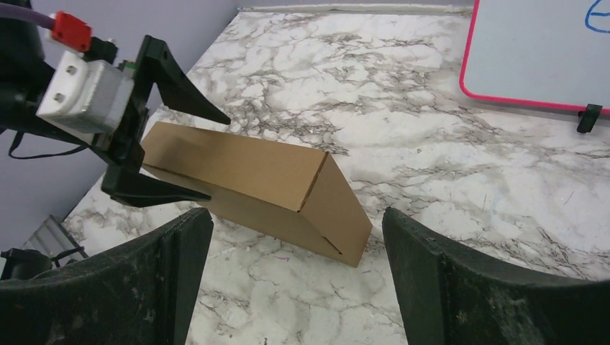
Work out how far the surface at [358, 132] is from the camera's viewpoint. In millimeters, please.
The surface at [358, 132] sits about 501 millimeters away.

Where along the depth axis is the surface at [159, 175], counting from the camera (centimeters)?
It's about 37.6 centimeters away.

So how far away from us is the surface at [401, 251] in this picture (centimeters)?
12.0 centimeters or so.

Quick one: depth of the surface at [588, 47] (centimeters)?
34.4 centimeters from the camera.

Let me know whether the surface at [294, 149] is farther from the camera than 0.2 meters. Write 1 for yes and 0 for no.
1

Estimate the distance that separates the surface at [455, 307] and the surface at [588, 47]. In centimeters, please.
About 42.4 centimeters apart.

